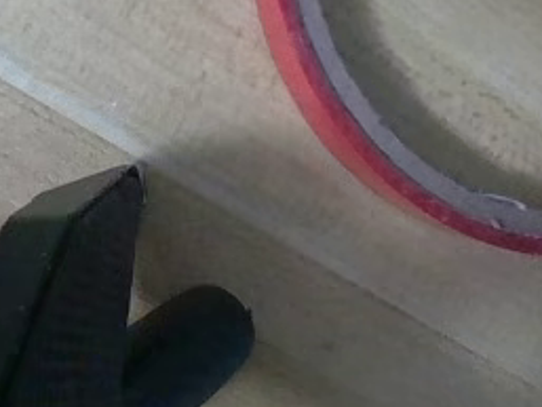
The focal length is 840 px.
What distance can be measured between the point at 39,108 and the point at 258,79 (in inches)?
1.24

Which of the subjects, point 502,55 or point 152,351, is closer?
point 152,351

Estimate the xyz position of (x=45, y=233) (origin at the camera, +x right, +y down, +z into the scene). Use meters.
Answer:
(-0.021, 0.003, 0.079)

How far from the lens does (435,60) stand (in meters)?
0.128

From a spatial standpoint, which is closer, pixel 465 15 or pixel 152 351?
pixel 152 351

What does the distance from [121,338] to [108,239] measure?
0.012 metres

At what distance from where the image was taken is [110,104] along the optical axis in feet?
0.386

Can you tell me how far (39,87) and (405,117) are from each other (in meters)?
0.054

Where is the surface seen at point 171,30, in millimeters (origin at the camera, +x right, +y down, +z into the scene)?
(-14, -25, 118)

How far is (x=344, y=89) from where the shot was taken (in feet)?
0.365

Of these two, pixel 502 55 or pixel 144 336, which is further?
pixel 502 55

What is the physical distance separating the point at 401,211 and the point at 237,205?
26 millimetres

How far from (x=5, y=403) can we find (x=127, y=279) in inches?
1.32

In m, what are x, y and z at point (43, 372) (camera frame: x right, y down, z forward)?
(-0.019, 0.014, 0.071)

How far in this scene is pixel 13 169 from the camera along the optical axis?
0.115 m

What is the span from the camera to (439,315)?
0.434 feet

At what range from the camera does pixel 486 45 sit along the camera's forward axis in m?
0.130

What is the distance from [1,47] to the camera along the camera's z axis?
4.47 inches

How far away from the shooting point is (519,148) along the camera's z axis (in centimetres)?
13.2

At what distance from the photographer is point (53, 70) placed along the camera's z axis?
11.5 cm

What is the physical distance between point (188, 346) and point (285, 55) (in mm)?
41
